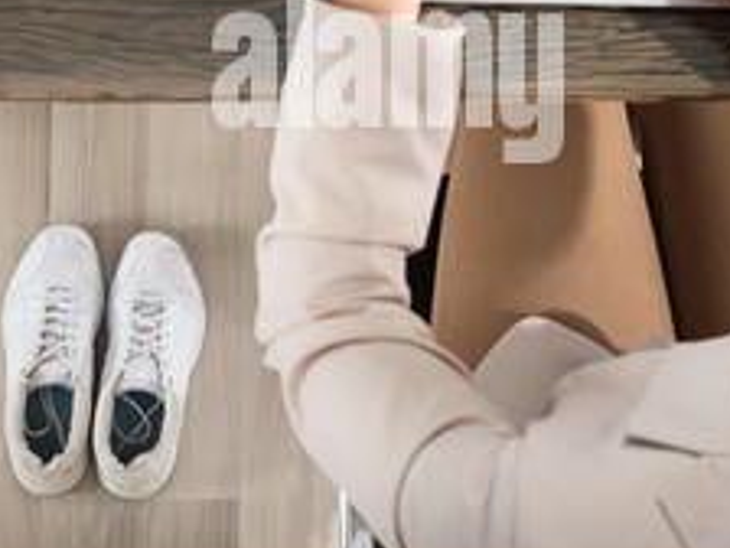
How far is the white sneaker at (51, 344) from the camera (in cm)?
143.7
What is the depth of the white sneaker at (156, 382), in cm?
145.4
